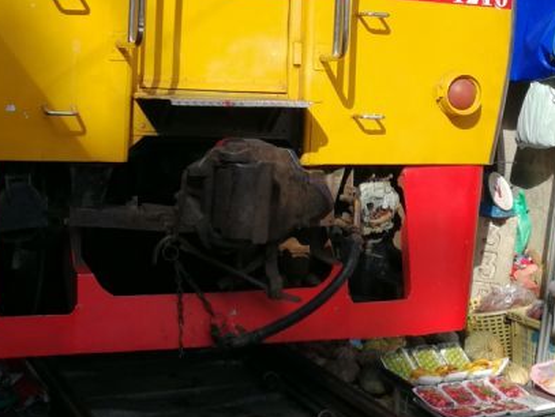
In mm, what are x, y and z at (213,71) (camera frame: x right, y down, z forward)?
(-263, -565, 4362)

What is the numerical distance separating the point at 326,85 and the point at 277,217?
29.7 inches

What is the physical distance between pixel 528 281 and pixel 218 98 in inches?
132

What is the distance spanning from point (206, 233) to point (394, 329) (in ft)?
3.90

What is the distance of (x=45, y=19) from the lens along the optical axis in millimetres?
4068

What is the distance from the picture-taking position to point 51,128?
4146 mm

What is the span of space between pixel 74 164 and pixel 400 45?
146cm

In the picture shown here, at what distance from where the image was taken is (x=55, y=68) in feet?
13.4

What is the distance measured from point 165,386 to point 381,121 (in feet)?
5.29

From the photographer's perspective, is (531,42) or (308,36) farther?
(531,42)

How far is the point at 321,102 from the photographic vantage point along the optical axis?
14.5 ft

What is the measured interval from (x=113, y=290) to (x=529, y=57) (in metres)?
3.21

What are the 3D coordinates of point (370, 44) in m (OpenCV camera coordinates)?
(0.40, -0.70, 4.48)

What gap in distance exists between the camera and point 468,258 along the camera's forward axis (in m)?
4.85

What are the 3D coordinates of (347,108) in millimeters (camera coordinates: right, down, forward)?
(294, -423, 4451)

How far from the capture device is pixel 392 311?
4740mm

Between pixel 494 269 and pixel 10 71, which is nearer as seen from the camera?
pixel 10 71

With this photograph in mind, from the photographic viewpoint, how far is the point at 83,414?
14.4 feet

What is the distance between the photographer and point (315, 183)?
4.07m

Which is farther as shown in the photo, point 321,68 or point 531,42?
point 531,42

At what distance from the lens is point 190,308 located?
14.4ft
